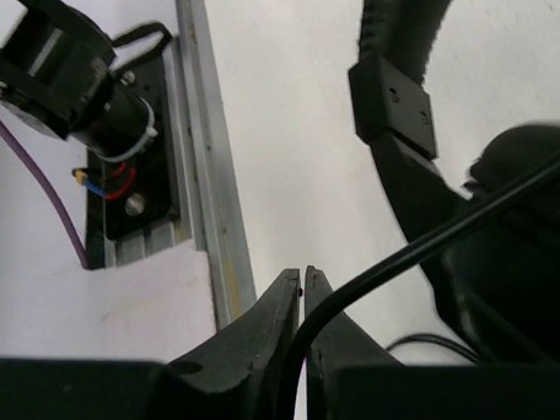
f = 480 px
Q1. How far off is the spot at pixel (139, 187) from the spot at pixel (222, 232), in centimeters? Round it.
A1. 10 cm

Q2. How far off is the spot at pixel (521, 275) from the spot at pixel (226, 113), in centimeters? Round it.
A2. 37 cm

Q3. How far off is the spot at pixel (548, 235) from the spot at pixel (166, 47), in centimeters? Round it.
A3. 44 cm

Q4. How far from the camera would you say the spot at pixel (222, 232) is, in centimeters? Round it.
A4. 38 cm

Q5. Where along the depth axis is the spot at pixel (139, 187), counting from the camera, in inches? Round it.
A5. 17 in

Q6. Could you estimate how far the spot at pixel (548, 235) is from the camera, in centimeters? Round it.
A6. 8 cm

